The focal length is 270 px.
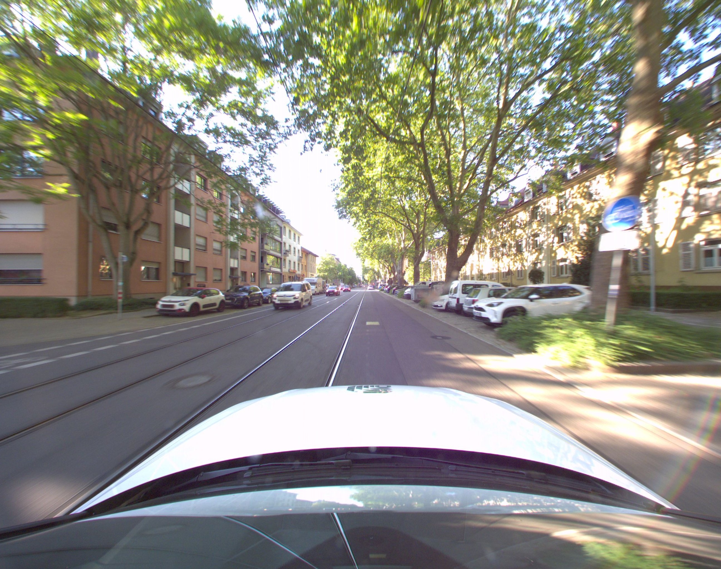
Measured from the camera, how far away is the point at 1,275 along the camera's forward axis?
15.1 m

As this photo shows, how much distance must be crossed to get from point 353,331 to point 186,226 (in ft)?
71.3

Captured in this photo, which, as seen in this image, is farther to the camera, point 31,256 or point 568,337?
point 31,256

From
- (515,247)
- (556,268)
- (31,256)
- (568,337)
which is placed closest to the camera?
(568,337)

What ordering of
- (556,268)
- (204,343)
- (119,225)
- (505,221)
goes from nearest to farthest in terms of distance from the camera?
(204,343) → (119,225) → (556,268) → (505,221)

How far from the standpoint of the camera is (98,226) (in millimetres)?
13823

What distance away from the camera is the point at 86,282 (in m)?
15.1

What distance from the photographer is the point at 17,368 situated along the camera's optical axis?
5079mm

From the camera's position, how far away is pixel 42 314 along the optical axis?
1188 centimetres

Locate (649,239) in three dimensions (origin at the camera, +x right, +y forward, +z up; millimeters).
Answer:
(17697, 16785, 2691)

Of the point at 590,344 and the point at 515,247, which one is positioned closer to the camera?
the point at 590,344

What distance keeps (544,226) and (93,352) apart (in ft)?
105

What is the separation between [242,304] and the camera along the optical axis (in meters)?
18.6

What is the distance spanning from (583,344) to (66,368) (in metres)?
9.65

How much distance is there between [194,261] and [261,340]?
21.5 m

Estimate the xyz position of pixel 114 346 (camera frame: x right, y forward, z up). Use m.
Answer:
(-6.44, 6.91, -1.61)

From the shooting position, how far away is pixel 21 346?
281 inches

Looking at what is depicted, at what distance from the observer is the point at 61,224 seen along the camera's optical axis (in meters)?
14.6

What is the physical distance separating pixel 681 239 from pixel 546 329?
670 inches

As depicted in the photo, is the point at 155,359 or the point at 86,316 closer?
the point at 155,359

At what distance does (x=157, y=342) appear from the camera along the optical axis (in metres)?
7.37

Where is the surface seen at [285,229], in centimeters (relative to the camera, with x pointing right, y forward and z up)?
(-1552, 5242, 1032)

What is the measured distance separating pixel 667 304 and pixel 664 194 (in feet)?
25.9
